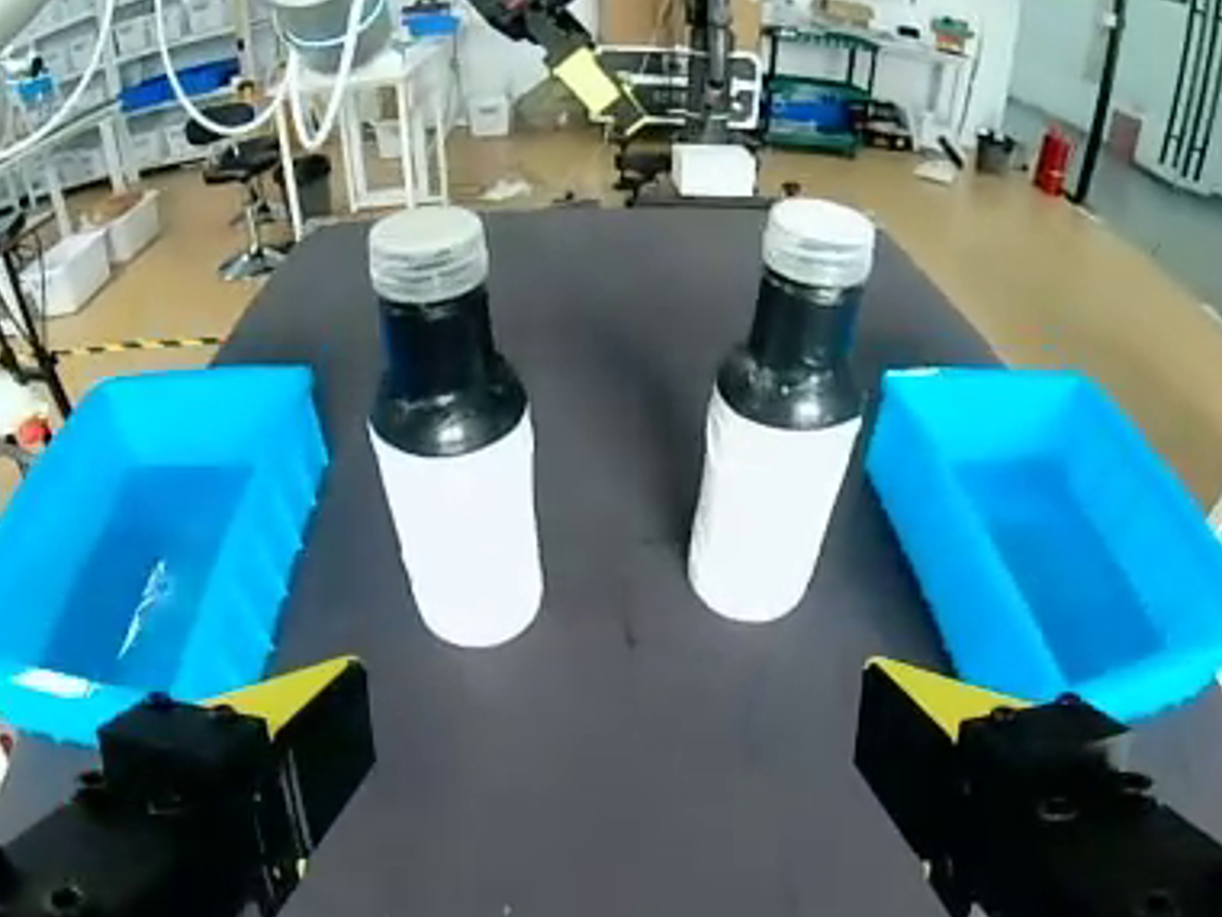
Operator: Turning the picture a quarter turn clockwise, is the grey cap at (429, 252) then above or below the bottle at (786, 403)?
Robot: above
Operator: To get the grey cap at (429, 252) sliding toward the bottle at (786, 403), which side of it do I hit, left or right, camera view?
Robot: left
